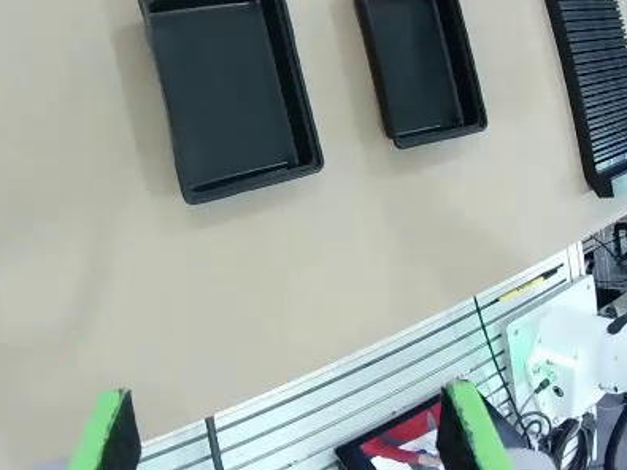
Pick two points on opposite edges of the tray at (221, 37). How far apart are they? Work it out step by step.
True size ≈ 12.7 cm
Edge pixels: (165, 98), (298, 67)
Apparent size = sqrt((298 - 165)^2 + (98 - 67)^2) = 137 px
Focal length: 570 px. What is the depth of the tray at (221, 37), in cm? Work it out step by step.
Depth = focal length * true size / apparent size = 570 * 12.7 / 137 = 52.8 cm
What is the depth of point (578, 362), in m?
0.813
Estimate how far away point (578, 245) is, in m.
0.953
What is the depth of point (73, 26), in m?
0.456
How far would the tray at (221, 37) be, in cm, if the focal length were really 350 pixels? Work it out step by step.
Depth = focal length * true size / apparent size = 350 * 12.7 / 137 = 32.4 cm
